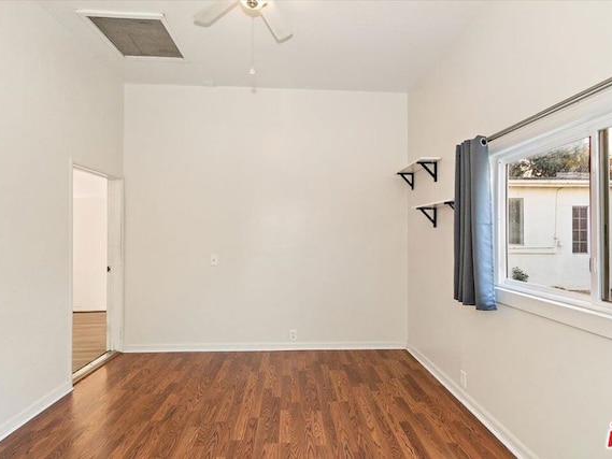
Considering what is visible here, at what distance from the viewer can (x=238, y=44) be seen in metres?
3.15

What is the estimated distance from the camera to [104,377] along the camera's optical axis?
10.9ft

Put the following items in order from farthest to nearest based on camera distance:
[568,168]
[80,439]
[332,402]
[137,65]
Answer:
[137,65]
[332,402]
[80,439]
[568,168]

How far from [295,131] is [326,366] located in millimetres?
2651

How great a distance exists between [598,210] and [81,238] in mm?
6998

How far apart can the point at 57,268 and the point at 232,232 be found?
67.1 inches

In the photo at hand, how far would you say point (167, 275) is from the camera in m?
4.04

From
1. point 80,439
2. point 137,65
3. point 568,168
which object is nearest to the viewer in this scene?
point 568,168

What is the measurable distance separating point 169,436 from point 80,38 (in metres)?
3.35

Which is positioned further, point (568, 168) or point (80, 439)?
point (80, 439)

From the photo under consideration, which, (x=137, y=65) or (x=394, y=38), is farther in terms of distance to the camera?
(x=137, y=65)

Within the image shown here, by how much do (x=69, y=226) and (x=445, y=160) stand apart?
338 centimetres

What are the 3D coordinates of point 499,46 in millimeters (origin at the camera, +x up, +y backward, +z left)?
(1238, -2323, -1312)

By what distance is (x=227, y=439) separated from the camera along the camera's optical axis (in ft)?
7.57

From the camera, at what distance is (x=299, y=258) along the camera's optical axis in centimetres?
411

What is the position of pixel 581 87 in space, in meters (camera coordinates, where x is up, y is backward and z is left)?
(0.69, -1.65, -1.34)

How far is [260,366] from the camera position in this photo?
3584 mm

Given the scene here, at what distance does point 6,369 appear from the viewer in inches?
93.2

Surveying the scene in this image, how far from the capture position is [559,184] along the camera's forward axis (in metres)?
2.01

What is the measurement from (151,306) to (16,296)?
1.64 metres

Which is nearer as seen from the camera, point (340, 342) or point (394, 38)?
point (394, 38)

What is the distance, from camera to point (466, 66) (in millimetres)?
2790

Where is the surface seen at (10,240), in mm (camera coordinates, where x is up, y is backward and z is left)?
(-73, -2396, 1996)
